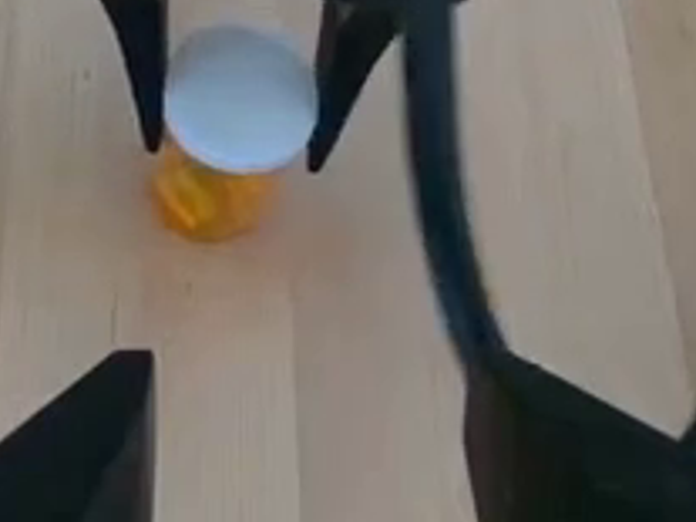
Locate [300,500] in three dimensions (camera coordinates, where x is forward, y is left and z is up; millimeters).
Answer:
(339, 16, -73)

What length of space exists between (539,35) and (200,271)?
0.17 m

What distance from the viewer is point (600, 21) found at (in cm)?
44.4

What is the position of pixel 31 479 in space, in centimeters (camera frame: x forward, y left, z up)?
(7.3, 2.2, -1.5)

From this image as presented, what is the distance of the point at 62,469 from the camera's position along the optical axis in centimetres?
7.5

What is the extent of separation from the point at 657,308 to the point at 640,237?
0.03 m

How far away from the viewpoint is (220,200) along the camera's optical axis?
0.33m

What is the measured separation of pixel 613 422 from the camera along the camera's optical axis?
88mm

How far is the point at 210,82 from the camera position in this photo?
1.001ft

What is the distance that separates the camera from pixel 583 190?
412 millimetres

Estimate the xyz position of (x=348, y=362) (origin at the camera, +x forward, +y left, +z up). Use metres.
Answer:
(0.360, 0.001, -0.033)

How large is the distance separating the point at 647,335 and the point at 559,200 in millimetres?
56

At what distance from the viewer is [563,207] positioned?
15.99 inches

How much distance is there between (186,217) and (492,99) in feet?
0.44

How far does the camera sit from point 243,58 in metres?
0.31

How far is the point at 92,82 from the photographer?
36.8 centimetres

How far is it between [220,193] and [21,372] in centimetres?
8.2
